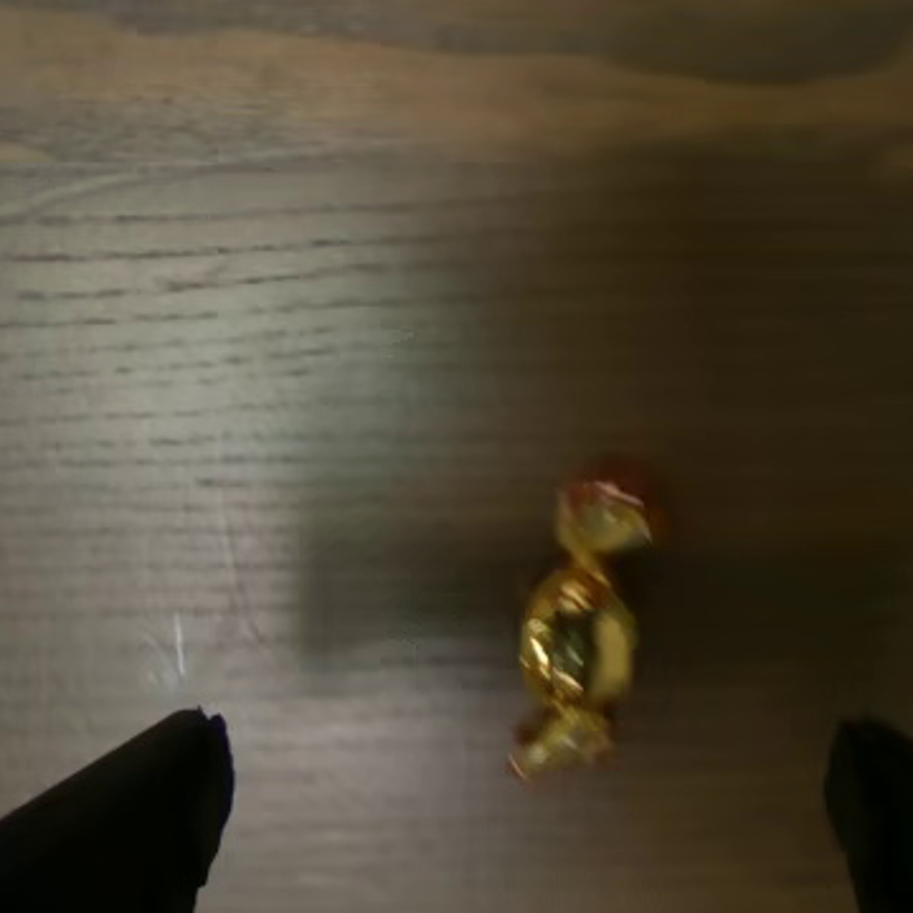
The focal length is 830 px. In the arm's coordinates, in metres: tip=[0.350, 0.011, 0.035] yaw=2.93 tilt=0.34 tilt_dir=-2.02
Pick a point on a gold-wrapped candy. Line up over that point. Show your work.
Gold-wrapped candy: at (579, 625)
Spot straight below the gripper: (522, 597)
Error right in the image ≈ 0.009 m
Error up in the image ≈ -0.004 m
Image right, in the arm's axes = (cos(yaw), sin(yaw)) = (cos(2.93), sin(2.93)) = (-0.978, 0.210)
Image up, in the arm's axes = (-sin(yaw), cos(yaw)) = (-0.210, -0.978)
Move = error right × image right + error up × image up = 0.009 × (-0.978, 0.210) + (-0.004) × (-0.210, -0.978) = (-0.008, 0.006) m
New position = tip + move = (0.350, 0.011) + (-0.008, 0.006) = (0.342, 0.017) m
Distance to move = √((-0.008)² + 0.006²) = 0.010 m
Lined up before moving (within 0.02 m)? 0.010 < 0.02, so yes
